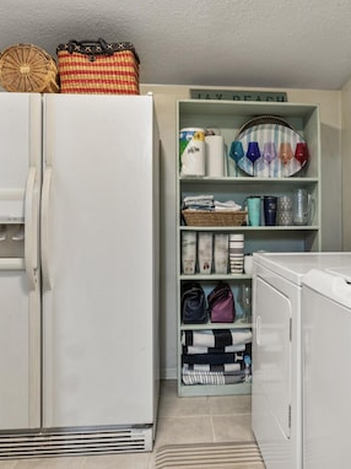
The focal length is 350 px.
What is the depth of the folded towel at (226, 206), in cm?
235.5
